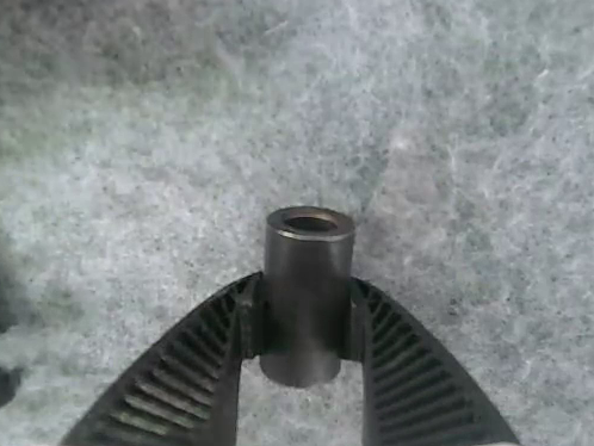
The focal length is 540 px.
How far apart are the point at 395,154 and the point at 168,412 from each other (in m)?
0.073

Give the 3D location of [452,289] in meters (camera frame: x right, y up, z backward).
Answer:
(0.038, -0.016, -0.130)

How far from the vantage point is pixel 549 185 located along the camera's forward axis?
12.5 centimetres

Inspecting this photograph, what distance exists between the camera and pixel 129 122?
127mm

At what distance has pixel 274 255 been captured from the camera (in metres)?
0.111

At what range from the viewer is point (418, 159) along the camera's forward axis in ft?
0.410

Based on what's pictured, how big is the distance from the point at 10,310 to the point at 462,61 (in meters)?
0.122

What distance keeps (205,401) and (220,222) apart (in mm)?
49

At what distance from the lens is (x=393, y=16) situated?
0.120m

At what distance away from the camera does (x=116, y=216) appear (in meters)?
0.131

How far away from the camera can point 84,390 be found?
0.139 metres

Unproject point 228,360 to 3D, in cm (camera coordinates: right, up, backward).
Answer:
(-1.2, -2.5, -10.1)

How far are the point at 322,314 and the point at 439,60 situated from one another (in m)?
0.063

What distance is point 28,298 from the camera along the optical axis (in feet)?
0.444

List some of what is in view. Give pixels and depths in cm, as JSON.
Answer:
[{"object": "dark sleeve", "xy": [309, 260], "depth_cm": 10.8}]
